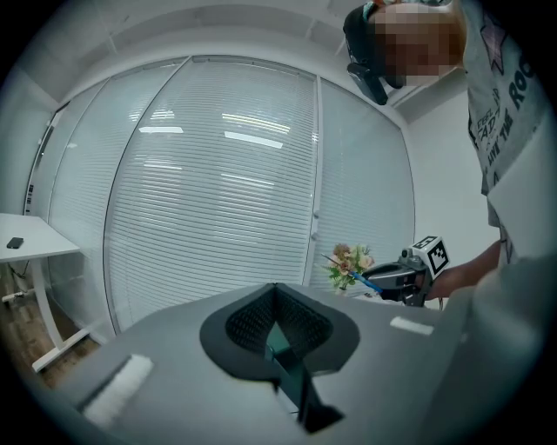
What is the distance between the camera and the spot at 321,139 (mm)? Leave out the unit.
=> 670
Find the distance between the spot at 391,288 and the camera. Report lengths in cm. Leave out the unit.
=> 19.0
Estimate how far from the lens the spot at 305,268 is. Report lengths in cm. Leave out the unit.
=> 59.9
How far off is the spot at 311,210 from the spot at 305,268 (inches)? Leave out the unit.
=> 11.1
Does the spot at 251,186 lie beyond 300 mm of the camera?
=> yes
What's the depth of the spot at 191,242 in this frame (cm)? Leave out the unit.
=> 50.9
